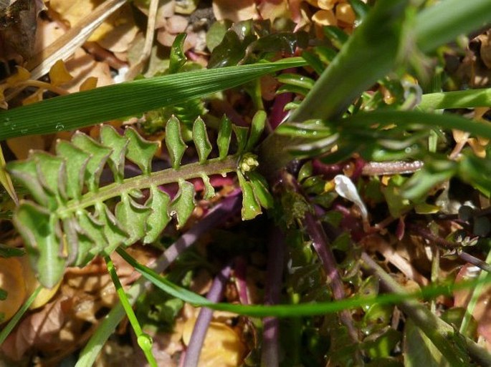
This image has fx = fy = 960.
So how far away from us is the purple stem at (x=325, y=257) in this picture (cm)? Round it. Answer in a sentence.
Relative to the camera, the purple stem at (x=325, y=257) sits at a depth of 26 centimeters.
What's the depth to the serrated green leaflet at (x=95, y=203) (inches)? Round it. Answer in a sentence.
The z-distance from the camera to the serrated green leaflet at (x=95, y=203) is 8 inches.
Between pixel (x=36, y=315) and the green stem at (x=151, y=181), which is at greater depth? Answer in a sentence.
As for pixel (x=36, y=315) and the green stem at (x=151, y=181), the farther away is pixel (x=36, y=315).
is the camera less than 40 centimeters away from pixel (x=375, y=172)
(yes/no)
yes
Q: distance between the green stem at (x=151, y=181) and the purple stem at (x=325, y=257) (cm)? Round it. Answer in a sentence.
The distance of the green stem at (x=151, y=181) from the purple stem at (x=325, y=257) is about 6 centimeters.
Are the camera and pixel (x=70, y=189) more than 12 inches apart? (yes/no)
no
